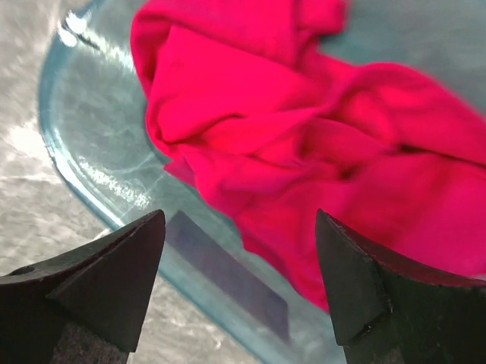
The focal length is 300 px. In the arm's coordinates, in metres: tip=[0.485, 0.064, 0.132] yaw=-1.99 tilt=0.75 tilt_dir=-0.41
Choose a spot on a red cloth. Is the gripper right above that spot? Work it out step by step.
Red cloth: pixel (282, 130)
Going straight down, the gripper lands at: (242, 200)
Offset right in the picture ≈ 0.023 m
Offset up in the picture ≈ 0.043 m
Picture right, in the arm's axes = (cos(yaw), sin(yaw)) = (cos(-1.99), sin(-1.99)) = (-0.407, -0.913)
Picture up, in the arm's axes = (-sin(yaw), cos(yaw)) = (0.913, -0.407)
Move = offset right × picture right + offset up × picture up = 0.023 × (-0.407, -0.913) + 0.043 × (0.913, -0.407) = (0.030, -0.038) m
New position = tip + move = (0.485, 0.064) + (0.030, -0.038) = (0.515, 0.026) m
Length of the move = √(0.030² + (-0.038)²) = 0.048 m
Lined up (within 0.02 m)? 0.048 ≥ 0.02, so no
